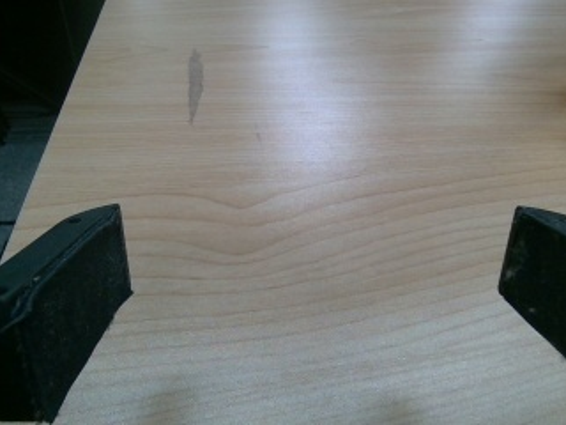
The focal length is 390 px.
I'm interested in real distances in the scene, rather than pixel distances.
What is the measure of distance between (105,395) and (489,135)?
22.5 centimetres

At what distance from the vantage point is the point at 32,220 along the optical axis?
0.159 meters

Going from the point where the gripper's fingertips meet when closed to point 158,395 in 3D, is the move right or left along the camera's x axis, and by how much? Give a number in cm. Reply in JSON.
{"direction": "left", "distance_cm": 4.6}

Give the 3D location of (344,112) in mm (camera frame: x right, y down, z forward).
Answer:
(36, -59, 228)

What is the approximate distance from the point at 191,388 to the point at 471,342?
0.097m

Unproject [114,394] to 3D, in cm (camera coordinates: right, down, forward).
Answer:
(-5.3, 5.6, 11.7)

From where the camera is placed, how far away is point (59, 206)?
6.51 inches

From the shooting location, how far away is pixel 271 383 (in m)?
0.123

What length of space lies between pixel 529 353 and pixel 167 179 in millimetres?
161

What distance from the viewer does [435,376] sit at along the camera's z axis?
127 mm

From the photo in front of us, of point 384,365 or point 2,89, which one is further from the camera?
point 2,89

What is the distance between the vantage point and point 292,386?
12.2 centimetres

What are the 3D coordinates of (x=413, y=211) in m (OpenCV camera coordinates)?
(0.059, 0.000, 0.176)

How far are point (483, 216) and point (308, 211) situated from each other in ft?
0.263

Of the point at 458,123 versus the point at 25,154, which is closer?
the point at 458,123

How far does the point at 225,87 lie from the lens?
0.238 metres

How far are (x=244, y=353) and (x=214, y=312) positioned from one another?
1.9cm

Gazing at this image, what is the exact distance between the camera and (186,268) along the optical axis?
0.149 metres

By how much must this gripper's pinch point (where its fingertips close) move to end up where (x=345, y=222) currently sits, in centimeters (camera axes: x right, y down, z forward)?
(2.1, -0.3, 5.7)

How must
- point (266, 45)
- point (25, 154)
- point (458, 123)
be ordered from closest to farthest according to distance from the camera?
1. point (458, 123)
2. point (266, 45)
3. point (25, 154)

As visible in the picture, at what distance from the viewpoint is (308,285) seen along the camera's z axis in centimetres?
14.7

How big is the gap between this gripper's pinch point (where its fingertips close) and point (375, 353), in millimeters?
50

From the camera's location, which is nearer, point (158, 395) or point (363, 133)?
point (158, 395)

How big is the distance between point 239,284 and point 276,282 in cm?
1.4

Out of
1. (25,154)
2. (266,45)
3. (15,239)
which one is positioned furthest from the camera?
(25,154)

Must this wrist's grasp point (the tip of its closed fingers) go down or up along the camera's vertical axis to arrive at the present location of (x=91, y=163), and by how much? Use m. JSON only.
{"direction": "up", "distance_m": 0.031}

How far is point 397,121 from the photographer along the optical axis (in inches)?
8.88
